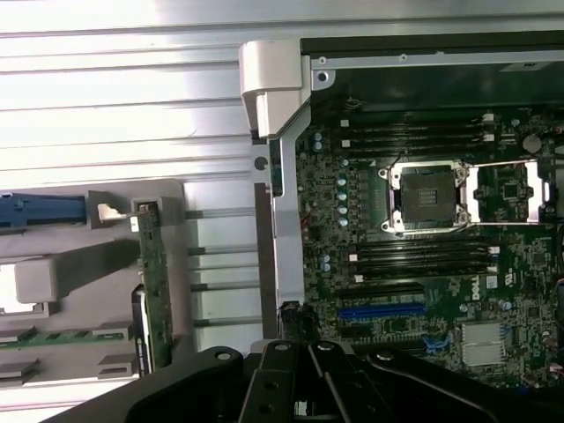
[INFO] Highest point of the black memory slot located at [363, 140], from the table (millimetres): 24
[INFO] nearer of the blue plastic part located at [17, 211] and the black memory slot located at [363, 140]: blue plastic part
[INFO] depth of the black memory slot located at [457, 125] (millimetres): 358
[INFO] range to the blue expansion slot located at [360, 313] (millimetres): 365
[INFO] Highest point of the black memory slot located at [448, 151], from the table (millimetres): 22
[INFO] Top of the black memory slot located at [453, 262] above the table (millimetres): 21
